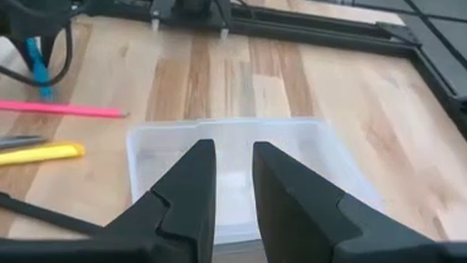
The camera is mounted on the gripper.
Q: Would the hand remain short of the yellow highlighter following a 40 centimeters forward move along its axis?
A: No.
Q: Measure the sideways offset of the yellow highlighter from the jaws. [cm] Tell me briefly.
A: 14.6 centimeters to the left.
